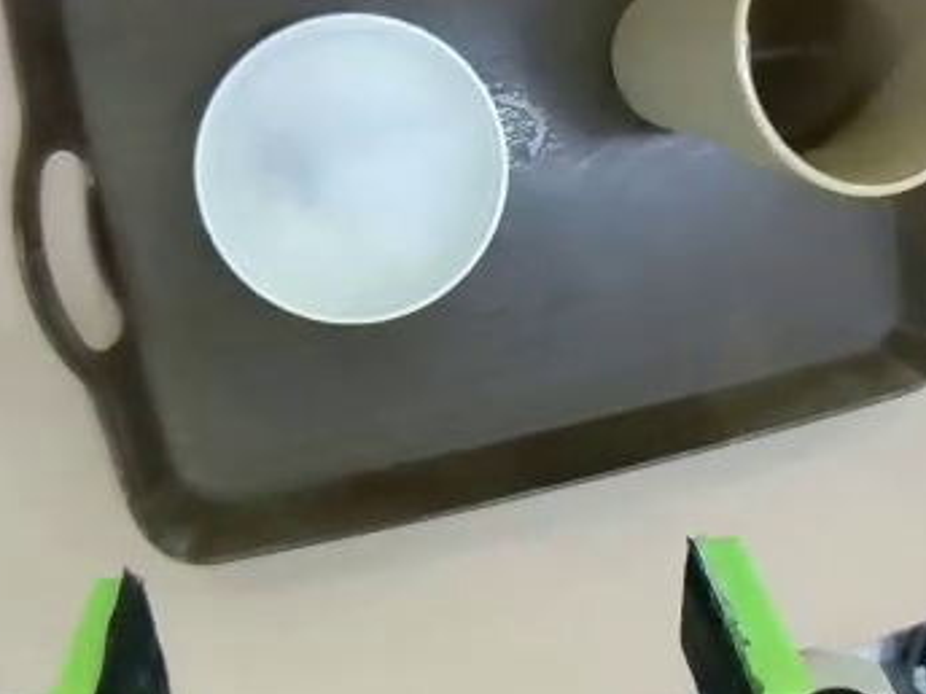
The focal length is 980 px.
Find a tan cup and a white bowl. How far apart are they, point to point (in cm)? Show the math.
Tan cup: pixel (822, 47), depth ≈ 36.2 cm
White bowl: pixel (348, 168), depth ≈ 36.9 cm
Difference across the image ≈ 19.1 cm
Depth difference = 36.9 − 36.2 = 0.7 cm
Straight-line distance = √(difference across the image² + depth difference²) = √(19.1² + 0.7²) = 19.1 cm
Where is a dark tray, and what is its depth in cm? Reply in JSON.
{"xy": [666, 302], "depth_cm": 43.6}
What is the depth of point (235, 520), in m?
0.418
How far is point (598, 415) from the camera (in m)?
0.442
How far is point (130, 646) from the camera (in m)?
0.121
